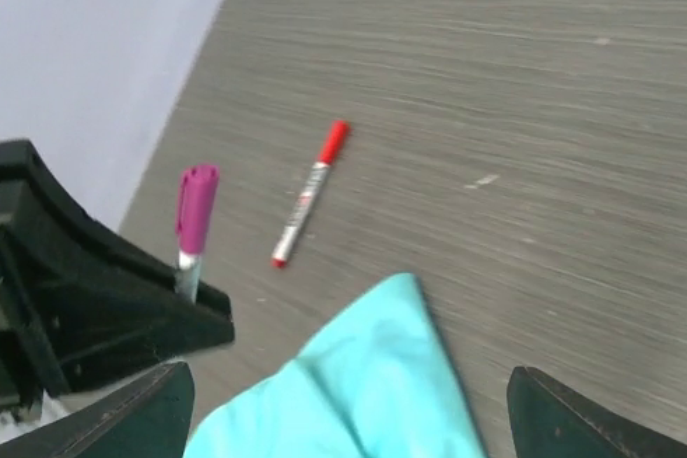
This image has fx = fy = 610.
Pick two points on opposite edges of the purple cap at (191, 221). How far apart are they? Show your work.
Actual size ~ 3.9 cm
Edge pixels: (186, 254), (202, 165)
Apparent size = sqrt((202 - 186)**2 + (254 - 165)**2) = 90 px
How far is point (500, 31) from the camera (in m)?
0.462
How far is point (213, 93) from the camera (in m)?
0.660
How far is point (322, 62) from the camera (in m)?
0.571
